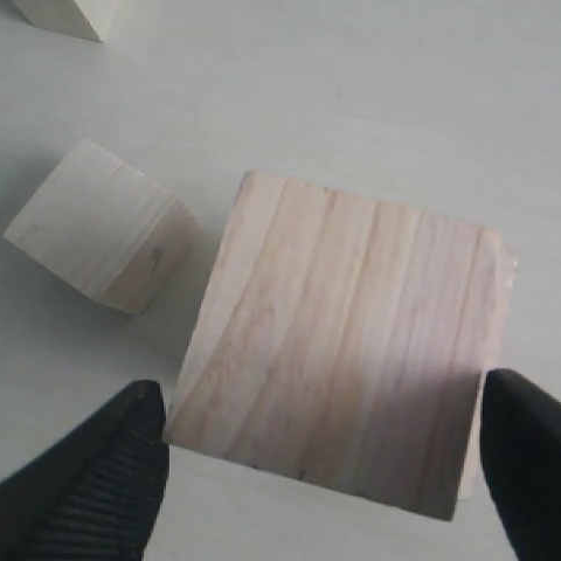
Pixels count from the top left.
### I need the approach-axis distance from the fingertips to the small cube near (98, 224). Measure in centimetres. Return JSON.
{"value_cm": 11.2}

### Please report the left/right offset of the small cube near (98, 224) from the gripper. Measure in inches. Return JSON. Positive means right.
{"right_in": -3.3}

